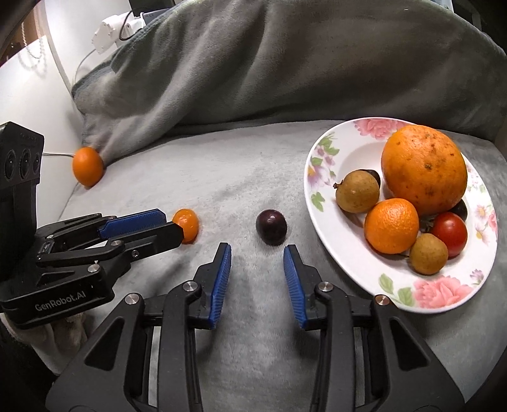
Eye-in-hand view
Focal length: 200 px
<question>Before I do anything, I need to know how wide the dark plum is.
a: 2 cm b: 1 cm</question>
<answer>a</answer>
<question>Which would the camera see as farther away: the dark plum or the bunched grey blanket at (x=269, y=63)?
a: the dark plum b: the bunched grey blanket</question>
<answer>b</answer>
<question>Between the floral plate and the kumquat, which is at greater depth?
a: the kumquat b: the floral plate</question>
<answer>a</answer>
